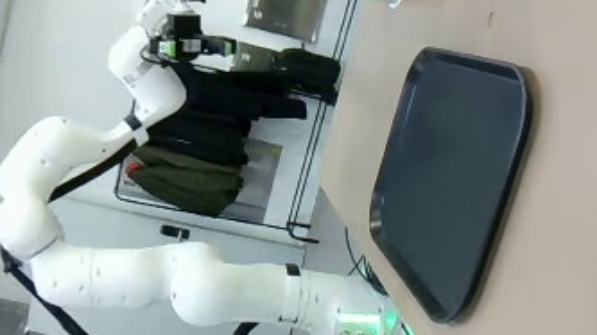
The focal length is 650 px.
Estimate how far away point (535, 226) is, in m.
0.52
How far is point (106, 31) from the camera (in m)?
4.16
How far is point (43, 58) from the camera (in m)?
4.13
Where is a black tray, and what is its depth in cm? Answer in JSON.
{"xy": [459, 133], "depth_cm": 69.1}
